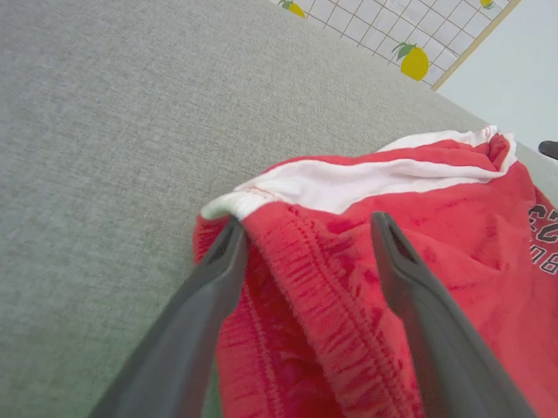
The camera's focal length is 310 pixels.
Measured from the camera, point (319, 52) is 254 mm away.
The distance separating point (319, 52) and point (200, 127) is roughly 153 mm.
Point (200, 127) appears at a camera distance of 157 mm.
